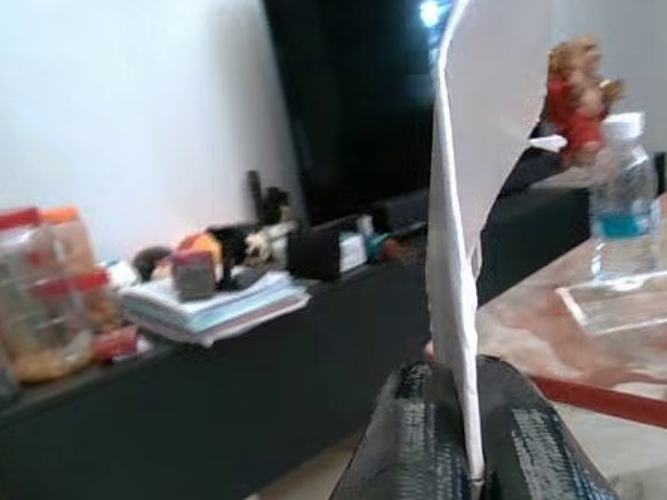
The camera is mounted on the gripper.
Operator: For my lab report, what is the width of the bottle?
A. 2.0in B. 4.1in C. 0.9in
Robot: A
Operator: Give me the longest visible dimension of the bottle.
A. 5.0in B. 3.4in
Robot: A
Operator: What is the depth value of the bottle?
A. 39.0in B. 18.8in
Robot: B
